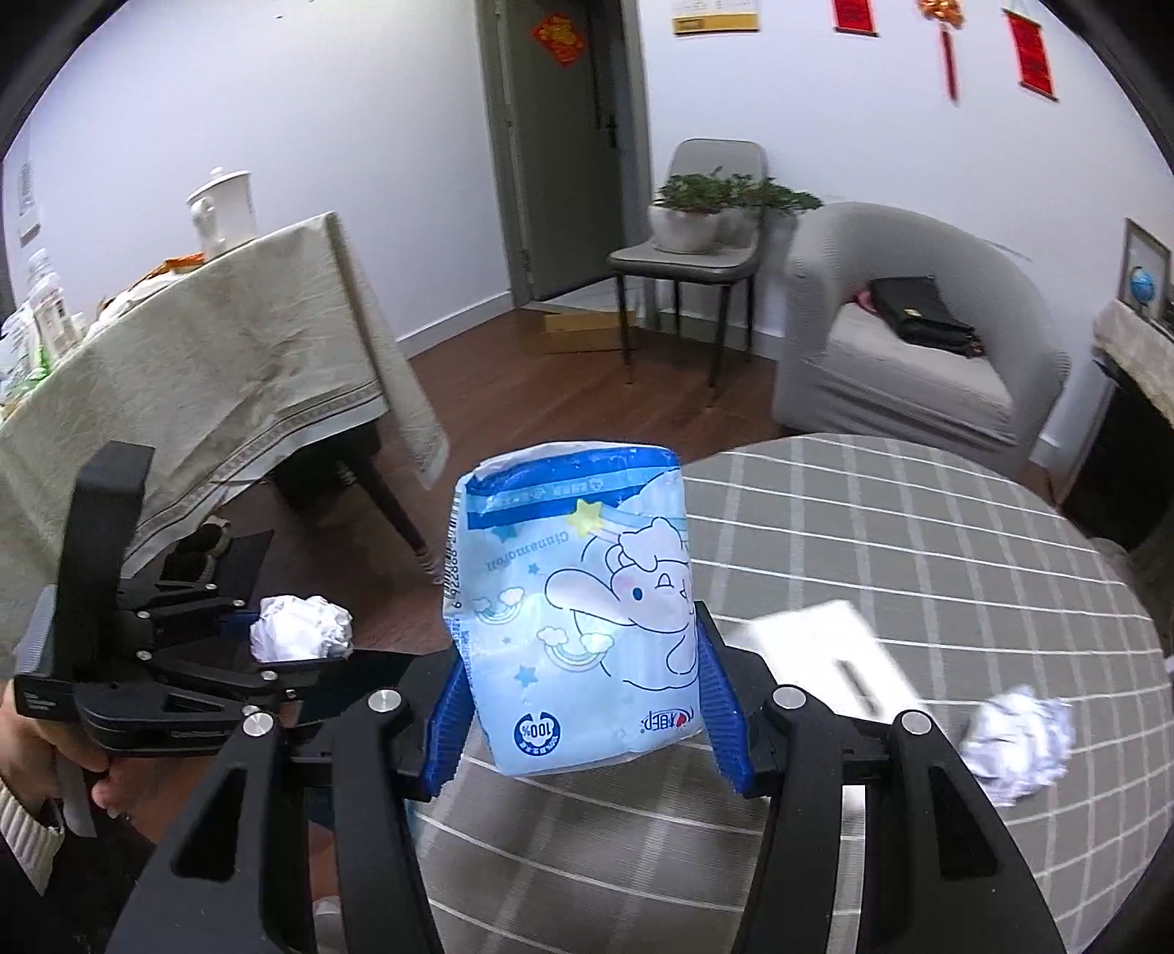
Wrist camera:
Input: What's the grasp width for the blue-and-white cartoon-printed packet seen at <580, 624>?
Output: 0.058 m
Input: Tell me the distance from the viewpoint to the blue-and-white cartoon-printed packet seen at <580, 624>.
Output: 0.097 m
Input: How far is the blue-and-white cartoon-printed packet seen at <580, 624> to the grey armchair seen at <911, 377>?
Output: 0.990 m
